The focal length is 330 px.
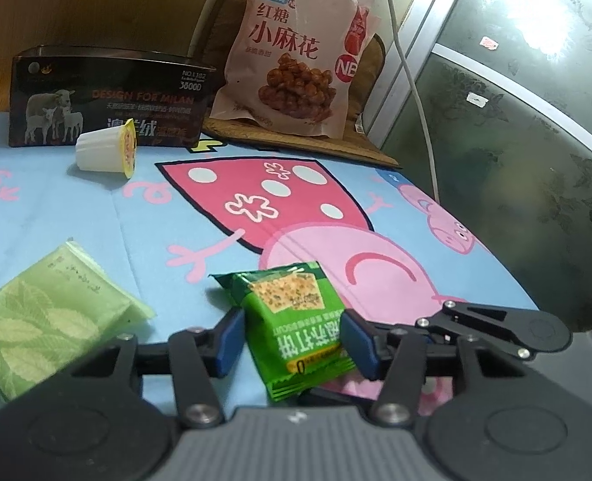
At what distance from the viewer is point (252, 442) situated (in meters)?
0.05

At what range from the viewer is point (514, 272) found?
46.7 cm

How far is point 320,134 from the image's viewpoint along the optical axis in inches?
18.43

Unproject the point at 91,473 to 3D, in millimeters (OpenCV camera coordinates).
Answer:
(-36, 41, 37)

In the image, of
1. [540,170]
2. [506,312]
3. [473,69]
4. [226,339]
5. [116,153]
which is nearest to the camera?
[226,339]

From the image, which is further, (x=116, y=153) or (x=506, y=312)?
(x=116, y=153)

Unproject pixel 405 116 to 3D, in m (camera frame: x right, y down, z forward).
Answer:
(0.218, -0.247, 0.587)

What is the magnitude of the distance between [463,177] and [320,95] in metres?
0.30

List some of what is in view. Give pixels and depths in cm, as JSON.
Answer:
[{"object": "bedsheet", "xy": [72, 212], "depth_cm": 17.4}]

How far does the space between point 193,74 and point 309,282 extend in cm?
22.0

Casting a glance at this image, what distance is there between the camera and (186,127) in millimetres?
289

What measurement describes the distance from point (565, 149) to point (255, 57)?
492 mm

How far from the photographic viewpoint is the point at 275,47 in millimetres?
364

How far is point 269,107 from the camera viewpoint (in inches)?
16.08

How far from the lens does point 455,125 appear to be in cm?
51.9

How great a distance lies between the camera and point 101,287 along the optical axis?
0.397ft

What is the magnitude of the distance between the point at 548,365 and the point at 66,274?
0.773ft

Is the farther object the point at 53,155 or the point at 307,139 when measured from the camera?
the point at 307,139
